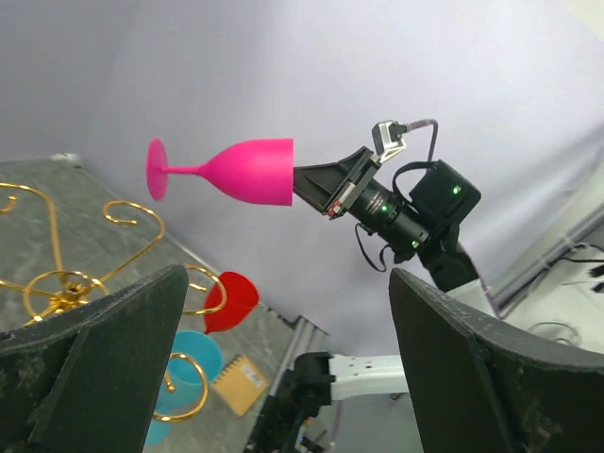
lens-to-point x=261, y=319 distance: 87 centimetres
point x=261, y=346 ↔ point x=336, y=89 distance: 57 centimetres
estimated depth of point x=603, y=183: 75 centimetres
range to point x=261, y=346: 81 centimetres
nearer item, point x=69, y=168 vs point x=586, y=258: Point x=586, y=258
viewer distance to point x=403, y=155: 80 centimetres
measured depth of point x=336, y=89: 77 centimetres
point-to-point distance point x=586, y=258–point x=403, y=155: 44 centimetres
